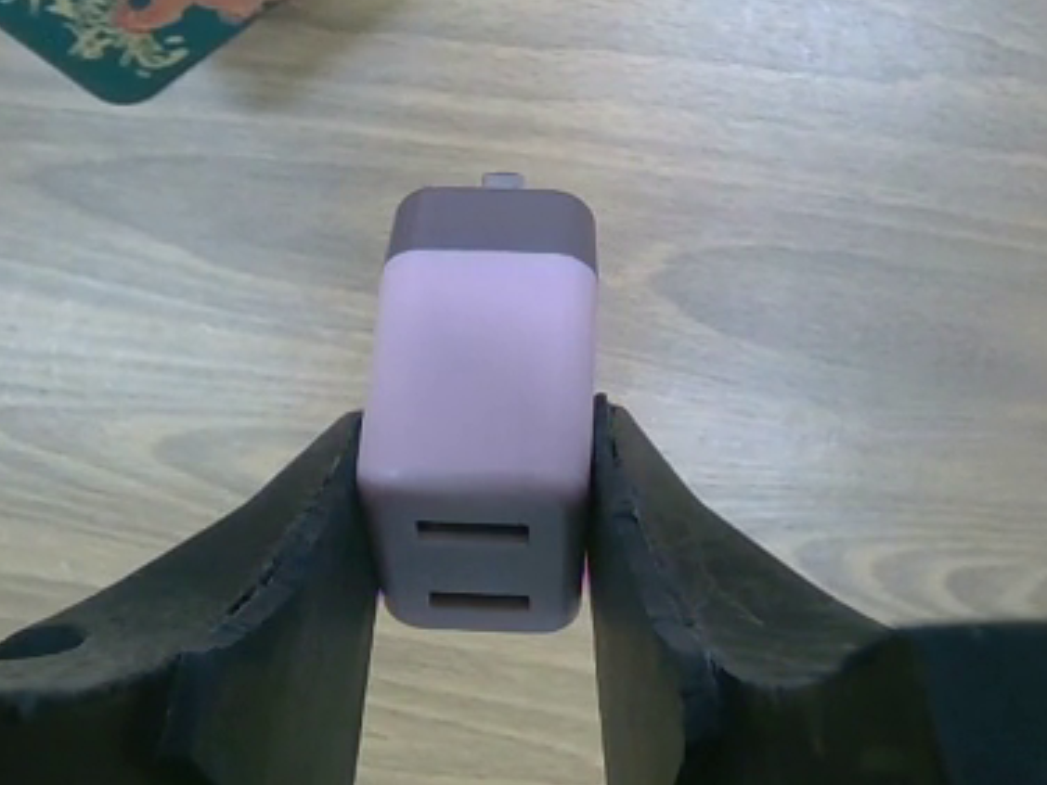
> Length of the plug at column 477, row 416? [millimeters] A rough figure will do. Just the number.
57
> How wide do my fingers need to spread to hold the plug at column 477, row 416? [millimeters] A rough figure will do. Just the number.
25
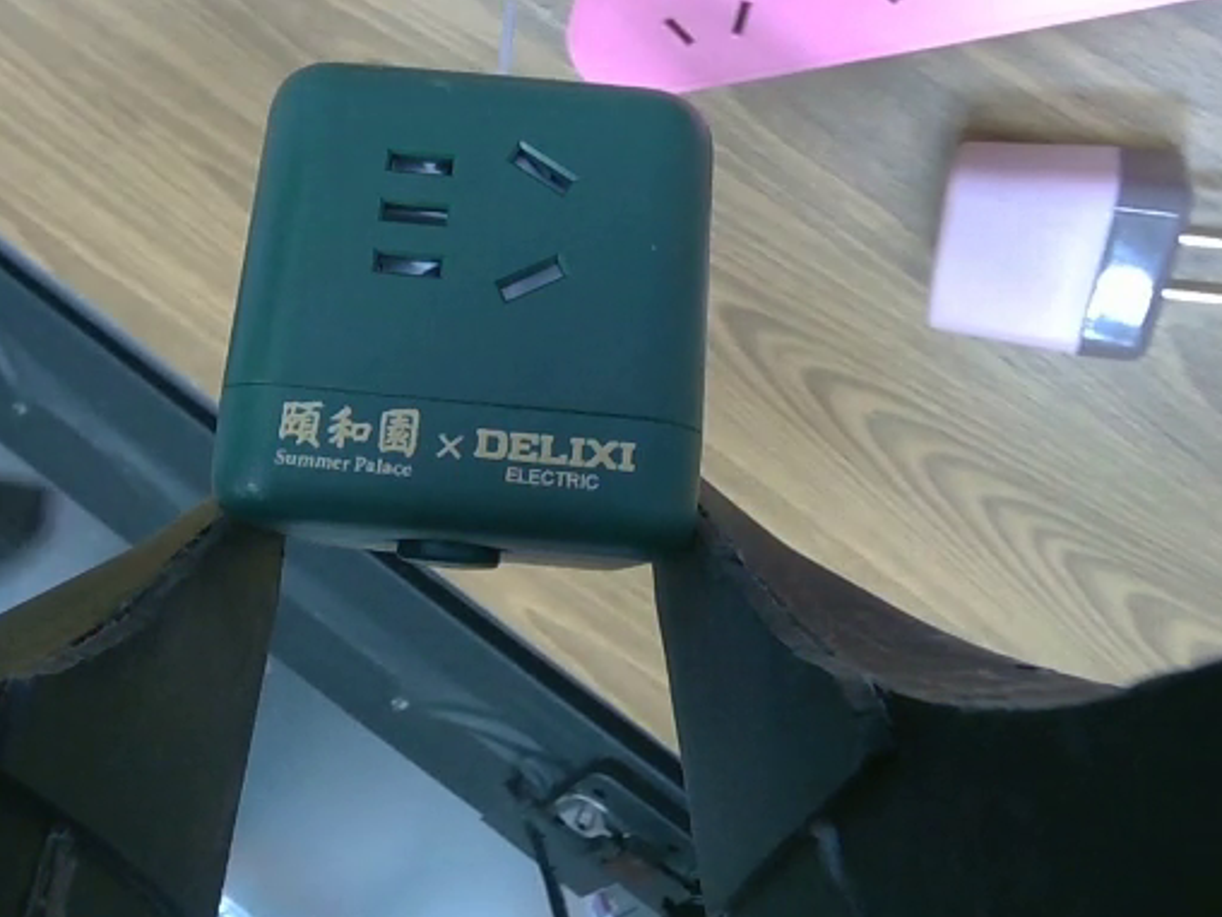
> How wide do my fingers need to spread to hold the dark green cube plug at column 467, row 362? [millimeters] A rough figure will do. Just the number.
55
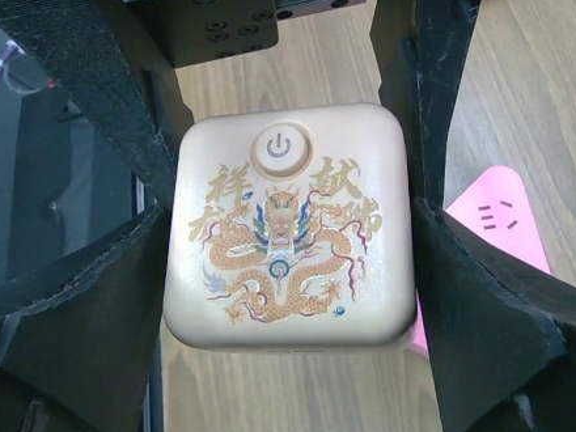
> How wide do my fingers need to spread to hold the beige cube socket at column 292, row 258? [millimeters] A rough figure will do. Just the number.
56
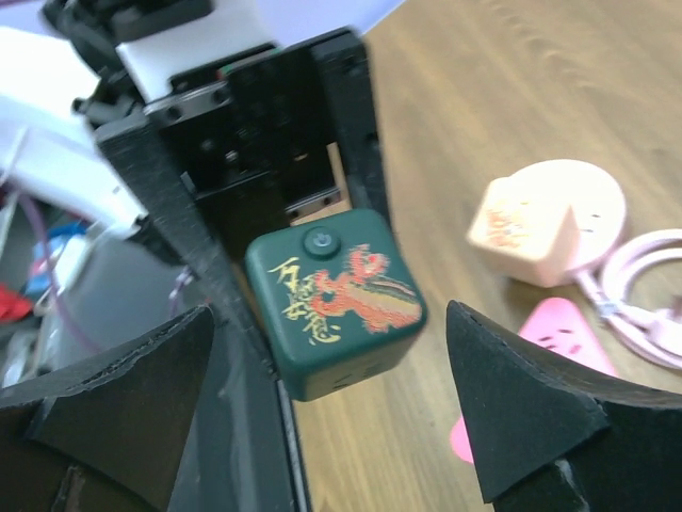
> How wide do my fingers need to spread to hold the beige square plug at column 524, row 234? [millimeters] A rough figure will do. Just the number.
75
